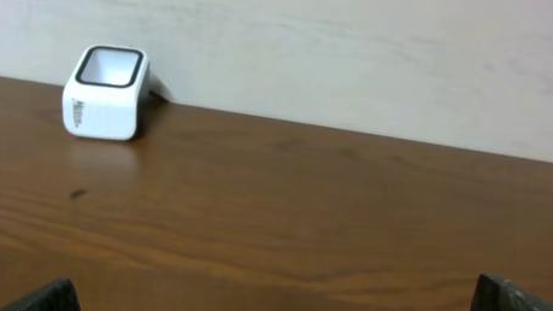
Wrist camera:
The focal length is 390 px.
(1) Please tell me whether pixel column 163, row 232 or pixel column 210, row 121 is farther from the camera. Tell me briefly.
Solution: I'd go with pixel column 210, row 121.
(2) the depth at pixel column 233, row 307 in mm? A rough figure will do. Tell me briefly.
Solution: Roughly 291 millimetres.
(3) Pixel column 454, row 303 — depth in mm? A rough figure will do. Tell me briefly.
Solution: Its depth is about 327 millimetres.
(4) please estimate depth for pixel column 34, row 10
(in mm) A rough figure will do. Tell me briefly.
Solution: Somewhere near 564 millimetres.
(5) Tell me the distance between pixel column 210, row 121 and pixel column 540, row 25. (in mm) A rough figure will do. Tell me briefly.
Solution: 461 millimetres
